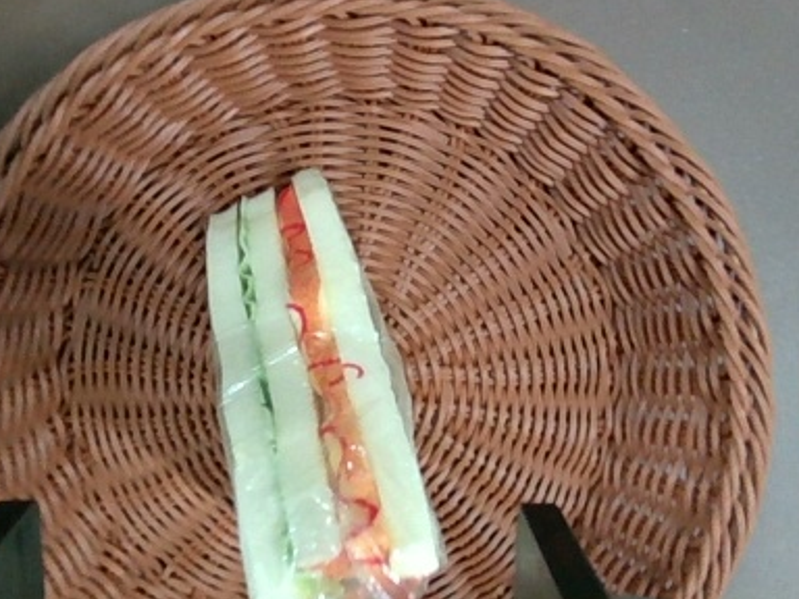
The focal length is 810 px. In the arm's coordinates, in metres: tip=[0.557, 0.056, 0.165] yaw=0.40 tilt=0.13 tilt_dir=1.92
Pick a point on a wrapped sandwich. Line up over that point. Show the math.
Wrapped sandwich: pixel (308, 421)
Spot straight below the gripper: (298, 440)
Offset right in the image ≈ 0.003 m
Offset up in the image ≈ 0.004 m
Image right, in the arm's axes = (cos(yaw), sin(yaw)) = (cos(0.40), sin(0.40)) = (0.921, 0.389)
Image up, in the arm's axes = (-sin(yaw), cos(yaw)) = (-0.389, 0.921)
Move = offset right · image right + offset up · image up = 0.003 · (0.921, 0.389) + 0.004 · (-0.389, 0.921) = (0.001, 0.005) m
Target = tip + move = (0.557, 0.056) + (0.001, 0.005) = (0.558, 0.061) m
Distance to move = √(0.001² + 0.005²) = 0.005 m
Lined up to begin with (within 0.02 m)? 0.005 < 0.02, so yes
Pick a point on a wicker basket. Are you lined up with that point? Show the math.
Wicker basket: pixel (612, 204)
Spot straight below the gripper: (298, 440)
Offset right in the image ≈ 0.111 m
Offset up in the image ≈ 0.066 m
Image right, in the arm's axes = (cos(yaw), sin(yaw)) = (cos(0.40), sin(0.40)) = (0.921, 0.389)
Image up, in the arm's axes = (-sin(yaw), cos(yaw)) = (-0.389, 0.921)
Move = offset right · image right + offset up · image up = 0.111 · (0.921, 0.389) + 0.066 · (-0.389, 0.921) = (0.077, 0.104) m
Target = tip + move = (0.557, 0.056) + (0.077, 0.104) = (0.634, 0.160) m
Distance to move = √(0.077² + 0.104²) = 0.129 m
Lined up (within 0.02 m)? 0.129 ≥ 0.02, so no
